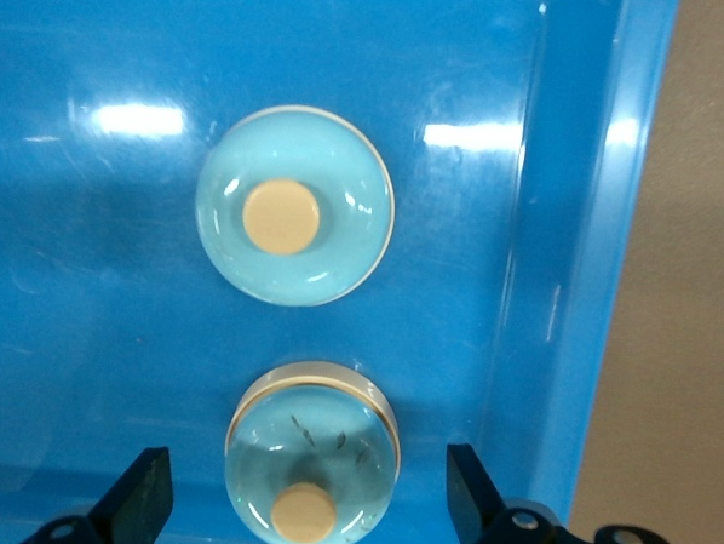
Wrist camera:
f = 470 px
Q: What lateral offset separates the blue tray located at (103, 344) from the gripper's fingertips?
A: From here, 79 mm left.
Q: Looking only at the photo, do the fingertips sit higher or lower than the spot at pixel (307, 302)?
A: In the photo, the fingertips appear lower than the spot at pixel (307, 302).
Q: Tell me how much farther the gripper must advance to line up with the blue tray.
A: 19 mm more.
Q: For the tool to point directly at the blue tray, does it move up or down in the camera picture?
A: Up, in its own frame.
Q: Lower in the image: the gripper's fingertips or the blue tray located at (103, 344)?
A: The gripper's fingertips are lower in the image.
